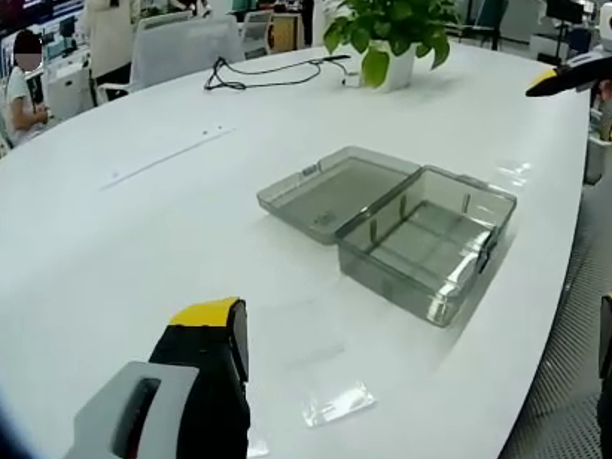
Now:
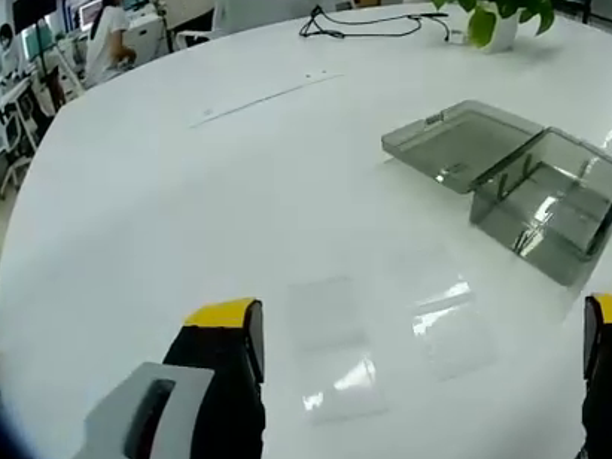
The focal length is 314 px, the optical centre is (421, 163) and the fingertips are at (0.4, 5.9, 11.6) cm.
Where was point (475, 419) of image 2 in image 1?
out of view
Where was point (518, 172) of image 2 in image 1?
[394, 215]
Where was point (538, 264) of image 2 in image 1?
[412, 308]
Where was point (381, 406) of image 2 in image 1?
[268, 453]
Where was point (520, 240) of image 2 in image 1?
[392, 286]
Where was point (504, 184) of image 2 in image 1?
[375, 230]
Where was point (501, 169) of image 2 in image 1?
[367, 216]
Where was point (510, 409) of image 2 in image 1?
[392, 454]
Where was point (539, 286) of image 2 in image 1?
[414, 331]
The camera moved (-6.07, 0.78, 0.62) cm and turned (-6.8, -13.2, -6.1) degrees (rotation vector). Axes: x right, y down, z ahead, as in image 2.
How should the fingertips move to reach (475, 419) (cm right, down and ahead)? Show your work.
In image 1: out of view, so can't triangulate
Estimated depth ≈ 14.3 cm
Right of the camera ≈ 3.3 cm
Down from the camera ≈ 15.7 cm
From the fingertips = (right, down, depth) − fingertips = (3.3, 15.7, 14.3) − (0.4, 5.9, 11.6) = (2.9, 9.8, 2.7) cm
Would the fingertips close on that exact spot? no
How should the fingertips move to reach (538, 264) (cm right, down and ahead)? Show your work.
In image 1: (412, 308)
Lens distortion: too large to triangulate
Estimated depth ≈ 23.7 cm
Right of the camera ≈ 9.6 cm
Down from the camera ≈ 8.3 cm
From the fingertips = (right, down, depth) − fingertips = (9.6, 8.3, 23.7) − (0.4, 5.9, 11.6) = (9.2, 2.4, 12.1) cm
Would the fingertips close on that exact spot? no
